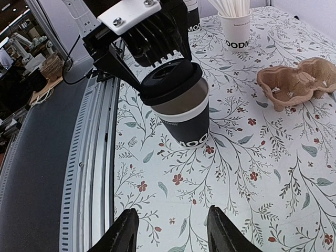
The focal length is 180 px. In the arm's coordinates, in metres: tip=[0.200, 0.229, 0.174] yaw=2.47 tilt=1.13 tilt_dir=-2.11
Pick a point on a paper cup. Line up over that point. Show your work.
Paper cup: at (184, 118)
Going straight down, the gripper lands at: (202, 232)
Error right in the picture ≈ 0.000 m
Error up in the picture ≈ 0.132 m
Picture right, in the arm's axes = (cos(yaw), sin(yaw)) = (cos(2.47), sin(2.47)) = (-0.783, 0.622)
Picture up, in the arm's axes = (-sin(yaw), cos(yaw)) = (-0.622, -0.783)
Move = error right × picture right + error up × picture up = 0.000 × (-0.783, 0.622) + 0.132 × (-0.622, -0.783) = (-0.082, -0.103) m
Goal = tip + move = (0.200, 0.229) + (-0.082, -0.103) = (0.118, 0.126) m
Length of the move = √((-0.082)² + (-0.103)²) = 0.132 m
Already lined up (within 0.02 m)? 0.132 ≥ 0.02, so no
